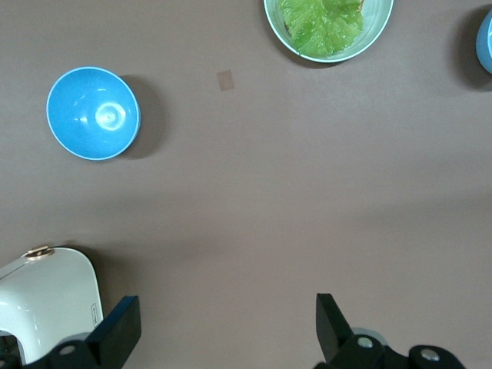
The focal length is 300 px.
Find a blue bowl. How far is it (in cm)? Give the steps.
Position in the image: (93, 111)
Opposite edges: (93, 67), (93, 159)
Apparent span = 159 - 67 = 92 px
True span ≈ 13.4 cm
Distance from the camera = focal length * true span / apparent span = 300 * 13.4 / 92 = 43.7 cm
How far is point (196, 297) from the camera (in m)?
0.543
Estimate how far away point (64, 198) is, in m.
0.509
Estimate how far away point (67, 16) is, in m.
0.462
